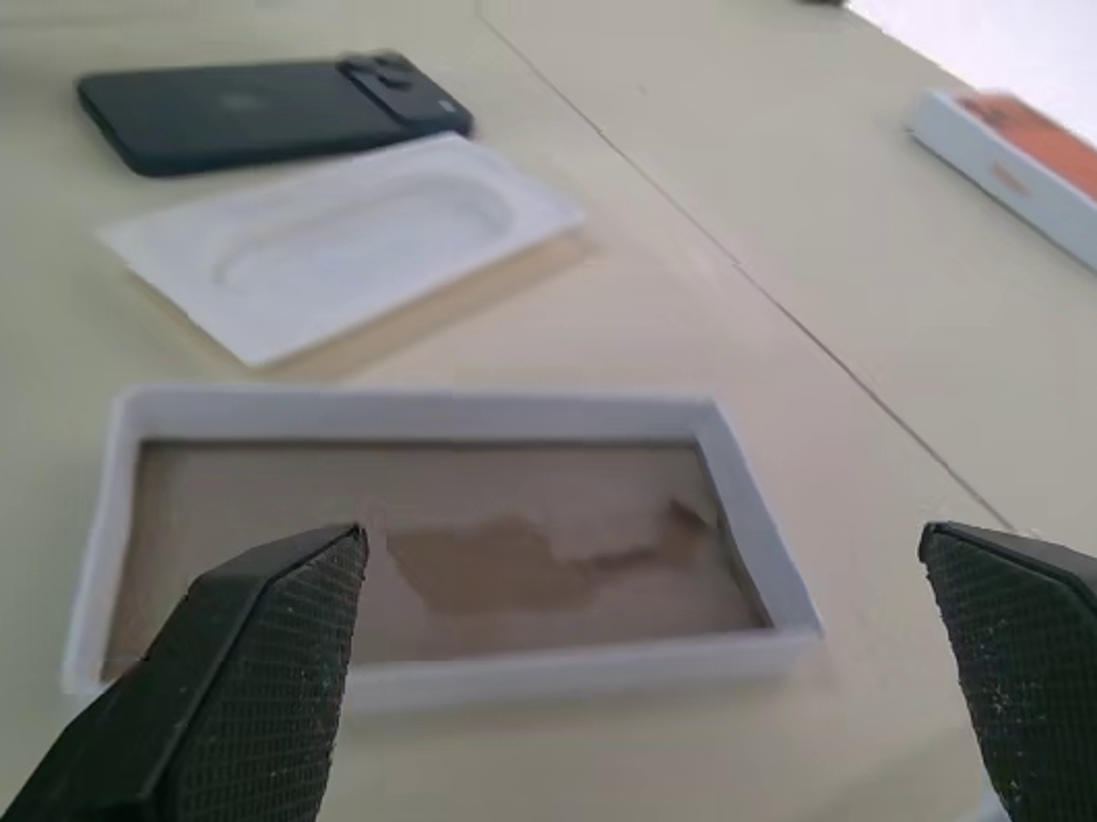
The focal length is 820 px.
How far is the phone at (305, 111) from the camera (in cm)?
37.8
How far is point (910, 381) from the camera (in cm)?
35.9
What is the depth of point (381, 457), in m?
0.26
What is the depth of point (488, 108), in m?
0.45
